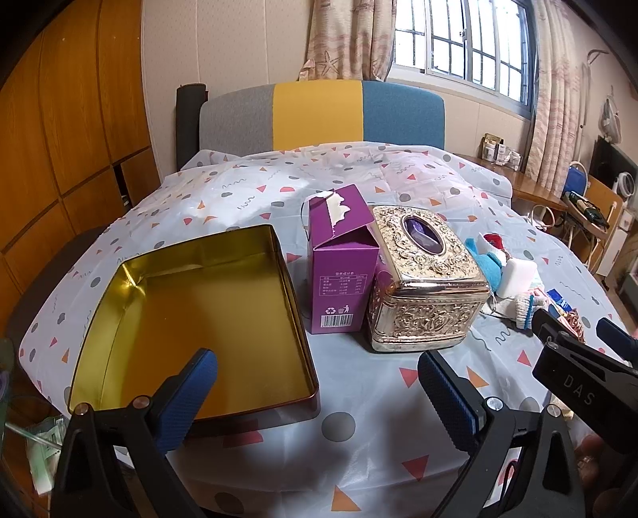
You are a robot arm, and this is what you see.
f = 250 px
> For this image, is the camera closer to pixel (189, 250) or not, when compared with pixel (314, 414)? Yes or no?
no
> Please report the distance between the lens and pixel (286, 94). Report lengths in metres. Number only.
0.829
> Looking at this photo, what's the depth of pixel (149, 446), in metres? Number only.
0.044
> how far away is pixel (364, 85) from the camera in this shot
Report lengths in metres. Number only.
0.799
